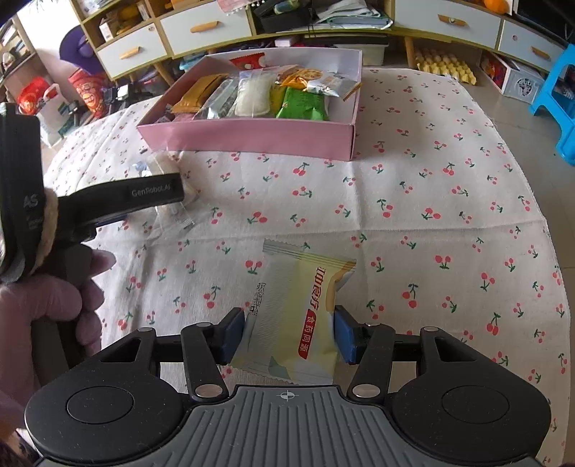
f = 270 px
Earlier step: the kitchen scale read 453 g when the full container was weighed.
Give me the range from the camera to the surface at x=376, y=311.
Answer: Approx. 17.5 cm.
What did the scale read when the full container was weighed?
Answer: The scale read 453 g.
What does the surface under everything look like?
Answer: A white tablecloth with small reddish specks
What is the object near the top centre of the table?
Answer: A pink box of wrapped packets
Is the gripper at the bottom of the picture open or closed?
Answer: Partly open, with a packet between its fingers
